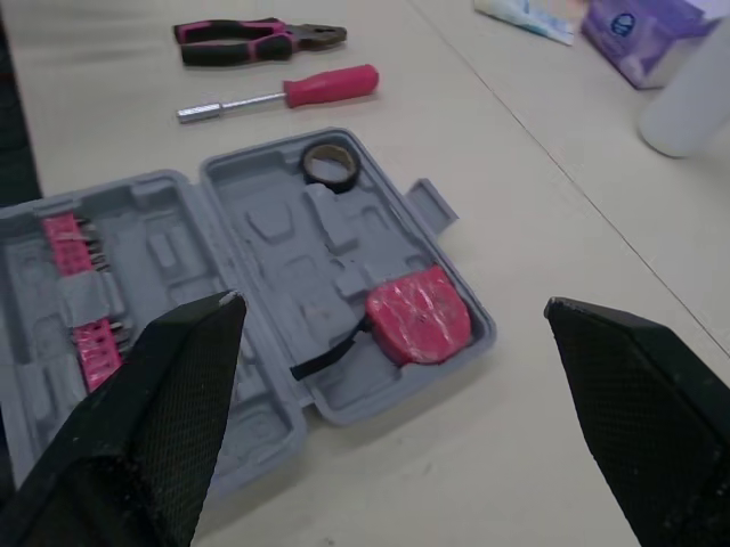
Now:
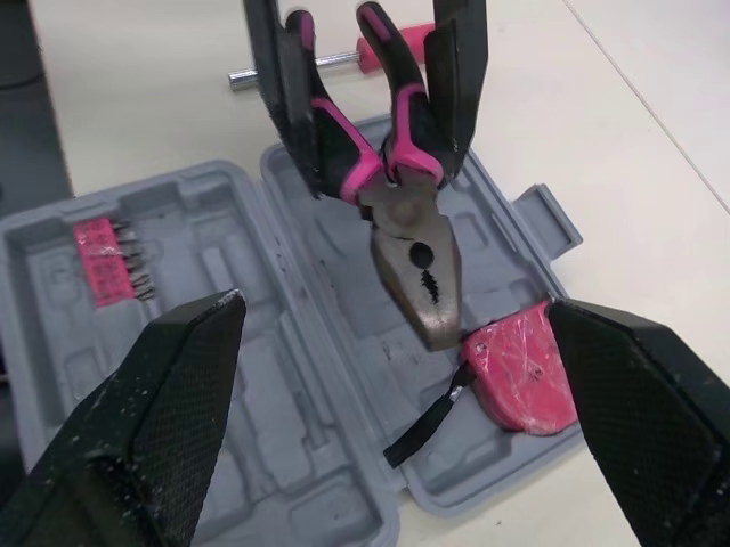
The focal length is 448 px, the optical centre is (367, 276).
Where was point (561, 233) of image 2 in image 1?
[442, 214]
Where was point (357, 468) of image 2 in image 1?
[273, 393]
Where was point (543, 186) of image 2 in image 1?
[426, 179]
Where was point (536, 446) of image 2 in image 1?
[422, 373]
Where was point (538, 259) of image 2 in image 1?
[427, 236]
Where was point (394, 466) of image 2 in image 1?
[298, 379]
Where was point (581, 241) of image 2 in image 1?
[457, 218]
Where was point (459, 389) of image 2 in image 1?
[360, 332]
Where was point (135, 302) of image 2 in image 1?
[93, 273]
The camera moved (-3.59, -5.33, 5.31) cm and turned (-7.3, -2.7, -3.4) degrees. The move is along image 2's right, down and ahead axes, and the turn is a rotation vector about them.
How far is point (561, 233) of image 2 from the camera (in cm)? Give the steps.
Same point in image 1: (442, 214)
Lens distortion: small
Corrected for the turn = (442, 214) rotated by (7.3, 2.7, 3.4) degrees = (472, 159)
Disparity in x = 472 − 561 = -89 px
Pixels from centre = 472 − 367 = 105 px
Depth = (focal length × move right − pixels from centre × move ahead) ÷ disparity = (448 × (-3.59) − 105 × 5.31) ÷ (-89) = (-1608.32 − 557.55) ÷ (-89) = -2165.87 ÷ (-89) = 24.3 cm
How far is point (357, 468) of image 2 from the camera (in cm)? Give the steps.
Same point in image 1: (273, 393)
Lens distortion: small
Corrected for the turn = (273, 393) rotated by (7.3, 2.7, 3.4) degrees = (292, 328)
Disparity in y = 328 − 468 = -140 px
Pixels from centre = 328 − 276 = 52 px
Depth = (focal length × move down − pixels from centre × move ahead) ÷ disparity = (448 × (-5.33) − 52 × 5.31) ÷ (-140) = (-2387.84 − 276.12) ÷ (-140) = -2663.96 ÷ (-140) = 19.0 cm
